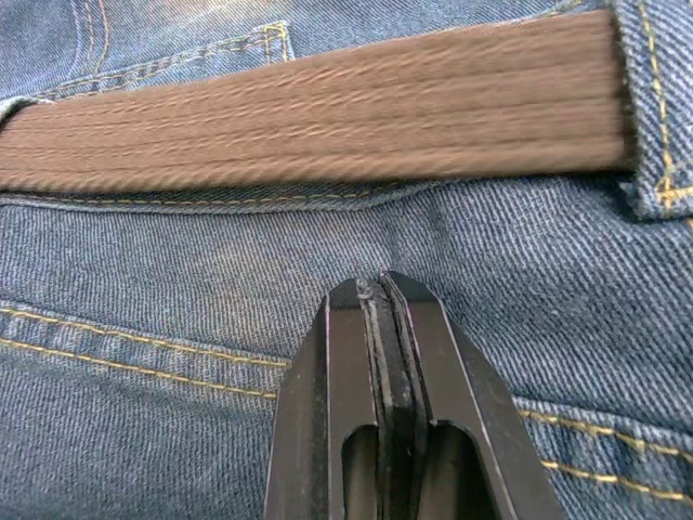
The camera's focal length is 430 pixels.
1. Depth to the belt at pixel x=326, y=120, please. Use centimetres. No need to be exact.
9
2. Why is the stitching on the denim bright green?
The stitching on the denim isn't green; it's a yellowish gold.
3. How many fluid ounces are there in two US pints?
Two US pints equal 32 US fluid ounces.
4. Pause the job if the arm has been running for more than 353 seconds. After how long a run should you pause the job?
After more than 353 seconds
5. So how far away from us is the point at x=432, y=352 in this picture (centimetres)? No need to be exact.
7
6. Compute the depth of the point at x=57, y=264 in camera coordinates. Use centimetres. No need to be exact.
12
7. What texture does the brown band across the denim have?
Ribbed, woven lines along its length
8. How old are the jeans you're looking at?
I can't tell how old the jeans are from a photo.
